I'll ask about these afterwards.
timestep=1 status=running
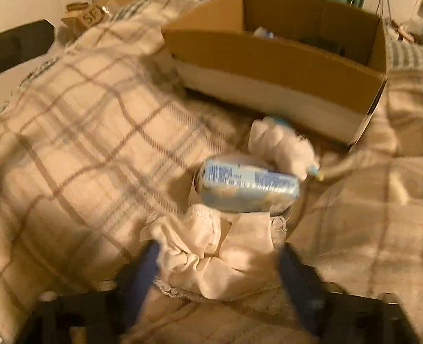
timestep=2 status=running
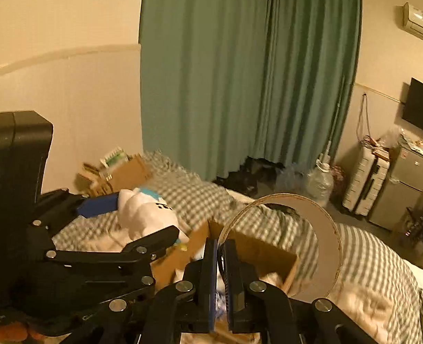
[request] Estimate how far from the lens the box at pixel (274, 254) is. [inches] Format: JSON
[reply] {"value_in": 15.7}
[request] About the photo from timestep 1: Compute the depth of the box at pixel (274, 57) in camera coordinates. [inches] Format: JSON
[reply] {"value_in": 6.0}
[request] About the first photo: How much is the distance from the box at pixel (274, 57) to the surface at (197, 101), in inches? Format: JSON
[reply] {"value_in": 4.5}
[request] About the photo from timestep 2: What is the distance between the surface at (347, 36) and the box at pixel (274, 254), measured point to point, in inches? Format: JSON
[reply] {"value_in": 88.6}
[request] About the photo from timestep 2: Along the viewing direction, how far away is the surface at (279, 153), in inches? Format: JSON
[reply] {"value_in": 94.6}
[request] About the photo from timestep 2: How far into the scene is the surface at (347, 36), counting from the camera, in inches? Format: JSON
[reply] {"value_in": 58.5}
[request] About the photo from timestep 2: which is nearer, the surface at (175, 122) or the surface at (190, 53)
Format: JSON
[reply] {"value": "surface at (190, 53)"}
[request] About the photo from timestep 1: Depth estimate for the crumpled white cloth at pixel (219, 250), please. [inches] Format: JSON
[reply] {"value_in": 4.7}
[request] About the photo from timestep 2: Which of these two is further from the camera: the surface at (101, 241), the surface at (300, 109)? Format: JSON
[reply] {"value": "surface at (300, 109)"}
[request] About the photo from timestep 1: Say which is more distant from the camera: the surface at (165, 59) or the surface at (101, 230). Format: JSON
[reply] {"value": "surface at (165, 59)"}
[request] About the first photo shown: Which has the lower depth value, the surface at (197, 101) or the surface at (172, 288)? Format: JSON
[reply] {"value": "surface at (172, 288)"}
